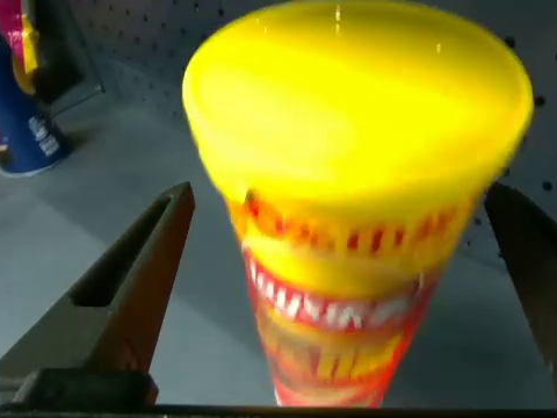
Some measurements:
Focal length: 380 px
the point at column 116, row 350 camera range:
7.9 cm
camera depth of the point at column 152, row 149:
41.2 cm
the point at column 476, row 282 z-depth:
27.6 cm
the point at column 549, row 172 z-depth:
22.5 cm
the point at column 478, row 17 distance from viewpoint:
20.4 cm
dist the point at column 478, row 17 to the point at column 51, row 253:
34.8 cm
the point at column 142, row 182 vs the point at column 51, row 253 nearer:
the point at column 51, row 253
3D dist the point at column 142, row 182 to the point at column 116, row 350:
31.8 cm
